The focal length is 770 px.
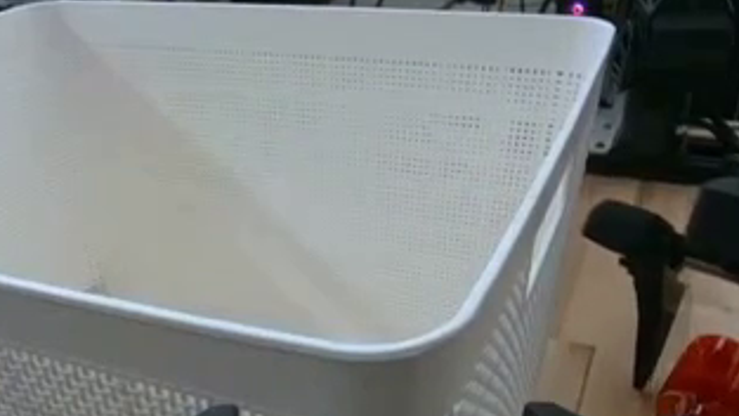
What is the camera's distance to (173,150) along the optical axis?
506mm

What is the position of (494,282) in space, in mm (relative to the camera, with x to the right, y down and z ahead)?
(28, 17, 173)

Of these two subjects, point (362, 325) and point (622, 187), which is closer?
point (362, 325)

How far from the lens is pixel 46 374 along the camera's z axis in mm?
197

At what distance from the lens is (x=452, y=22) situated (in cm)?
41.3

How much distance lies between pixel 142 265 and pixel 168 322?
1.331 feet

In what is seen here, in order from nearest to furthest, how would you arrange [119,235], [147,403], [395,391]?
[395,391], [147,403], [119,235]

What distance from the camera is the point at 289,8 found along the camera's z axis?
0.444 meters

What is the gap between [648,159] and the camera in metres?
0.740

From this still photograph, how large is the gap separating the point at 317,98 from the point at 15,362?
0.284 metres

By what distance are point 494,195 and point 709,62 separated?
339 mm

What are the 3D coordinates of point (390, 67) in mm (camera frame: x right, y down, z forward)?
(11, -75, 432)

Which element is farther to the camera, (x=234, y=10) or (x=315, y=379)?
(x=234, y=10)

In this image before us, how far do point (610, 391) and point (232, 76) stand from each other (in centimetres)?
29.8

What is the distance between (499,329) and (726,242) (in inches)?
8.82

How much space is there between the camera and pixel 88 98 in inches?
20.03

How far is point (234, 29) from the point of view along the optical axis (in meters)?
0.461

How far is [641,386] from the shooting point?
1.523 feet

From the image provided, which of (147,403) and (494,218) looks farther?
(494,218)

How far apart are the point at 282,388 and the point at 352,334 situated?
342mm

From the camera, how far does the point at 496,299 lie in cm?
18.5

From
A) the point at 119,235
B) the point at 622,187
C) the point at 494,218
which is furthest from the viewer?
the point at 622,187

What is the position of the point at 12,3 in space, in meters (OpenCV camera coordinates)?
(-1.662, -0.945, 3.564)
